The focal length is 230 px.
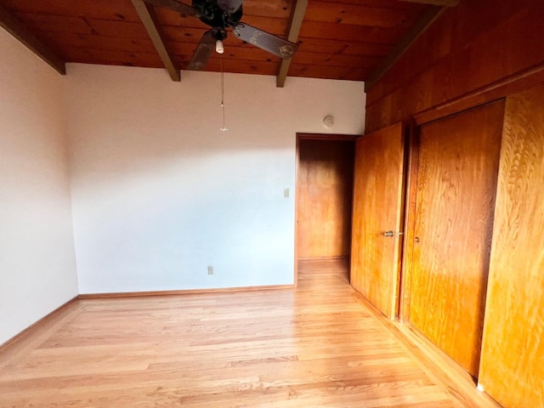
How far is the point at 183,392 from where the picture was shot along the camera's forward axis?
56.7 inches

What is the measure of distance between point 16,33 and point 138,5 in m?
1.12

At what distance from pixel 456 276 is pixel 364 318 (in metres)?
0.96

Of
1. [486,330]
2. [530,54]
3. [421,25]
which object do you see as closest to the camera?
[530,54]

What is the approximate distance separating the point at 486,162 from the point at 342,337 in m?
1.69

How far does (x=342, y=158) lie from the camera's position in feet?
13.4

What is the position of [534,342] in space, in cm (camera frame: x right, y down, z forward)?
(134, 71, 117)

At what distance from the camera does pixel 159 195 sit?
2633 mm

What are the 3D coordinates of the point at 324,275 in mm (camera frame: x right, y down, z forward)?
(774, 1063, 3385)

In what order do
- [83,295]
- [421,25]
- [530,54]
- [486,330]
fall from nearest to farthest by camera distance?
1. [530,54]
2. [486,330]
3. [421,25]
4. [83,295]

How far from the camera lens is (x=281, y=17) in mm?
1934

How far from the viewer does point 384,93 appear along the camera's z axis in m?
2.48

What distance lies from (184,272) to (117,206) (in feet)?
3.48

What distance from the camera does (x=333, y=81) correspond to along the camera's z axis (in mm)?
2771

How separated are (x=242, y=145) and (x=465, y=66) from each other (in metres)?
2.03

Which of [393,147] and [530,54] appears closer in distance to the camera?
[530,54]

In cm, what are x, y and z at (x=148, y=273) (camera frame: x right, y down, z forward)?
(-146, 82, 269)

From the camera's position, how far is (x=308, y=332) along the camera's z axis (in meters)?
2.04

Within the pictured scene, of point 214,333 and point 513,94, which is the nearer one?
point 513,94

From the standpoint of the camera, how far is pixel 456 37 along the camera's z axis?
164cm

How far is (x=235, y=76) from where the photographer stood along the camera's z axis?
2629 mm

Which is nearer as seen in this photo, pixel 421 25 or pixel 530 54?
pixel 530 54

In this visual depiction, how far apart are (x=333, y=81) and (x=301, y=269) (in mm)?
2692
